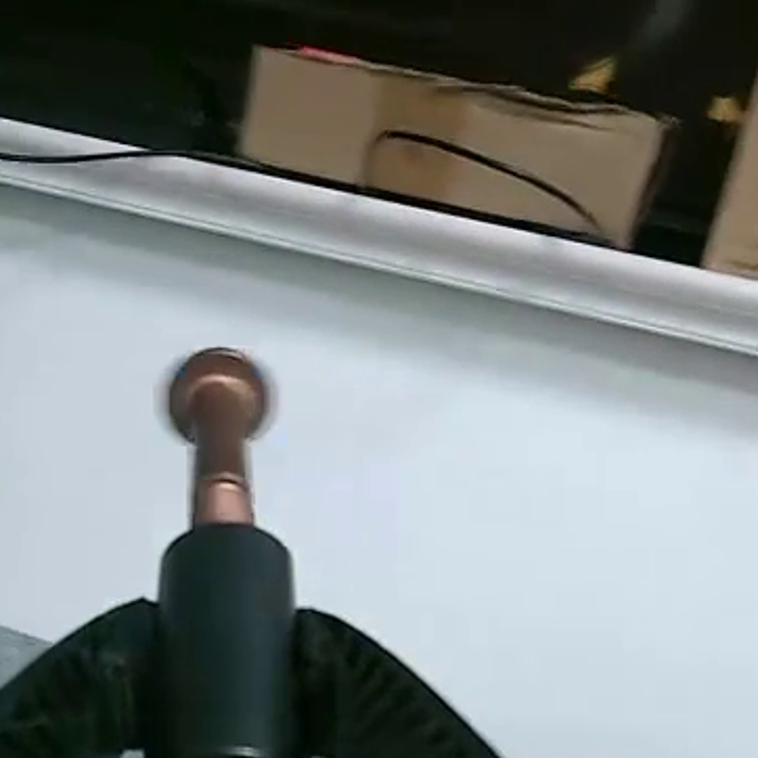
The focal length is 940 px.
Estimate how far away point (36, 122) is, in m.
0.477
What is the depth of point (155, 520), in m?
0.500
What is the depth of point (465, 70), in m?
0.428
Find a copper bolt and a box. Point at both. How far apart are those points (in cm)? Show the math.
Copper bolt: pixel (218, 392), depth ≈ 14.5 cm
Box: pixel (321, 112), depth ≈ 44.1 cm
Difference across the image ≈ 15.1 cm
Depth difference = 44.1 − 14.5 = 29.6 cm
Distance = √(difference across the image² + depth difference²) = √(15.1² + 29.6²) = 33.2 cm
